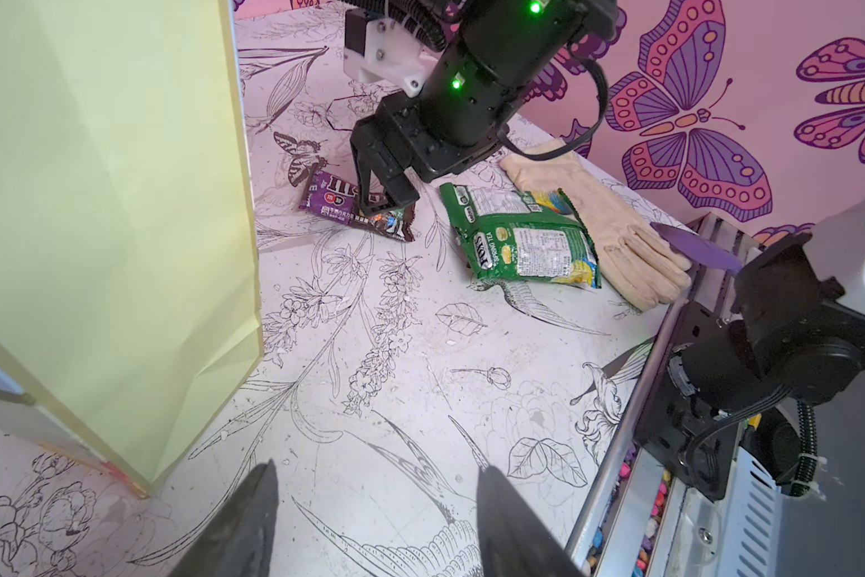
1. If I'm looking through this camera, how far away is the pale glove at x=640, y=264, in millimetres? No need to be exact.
441 mm
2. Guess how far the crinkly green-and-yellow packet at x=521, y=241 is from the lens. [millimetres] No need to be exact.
385 mm
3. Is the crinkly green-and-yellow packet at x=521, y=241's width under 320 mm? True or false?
true
